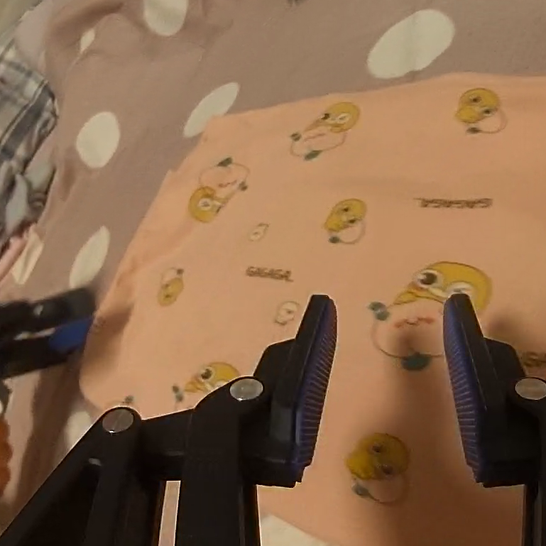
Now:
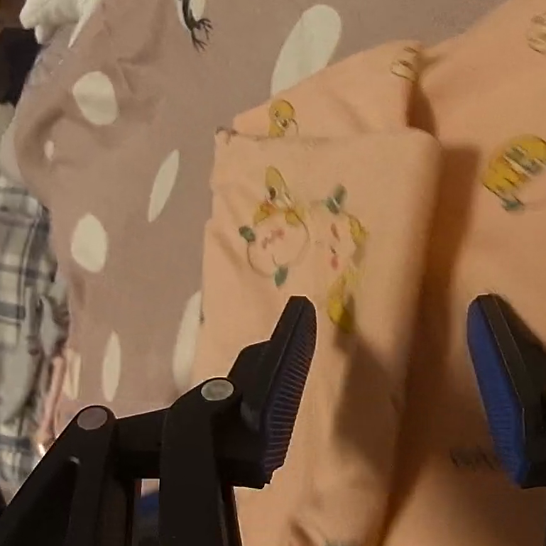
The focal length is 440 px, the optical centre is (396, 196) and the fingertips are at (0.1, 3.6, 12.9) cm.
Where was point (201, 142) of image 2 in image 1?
[262, 84]
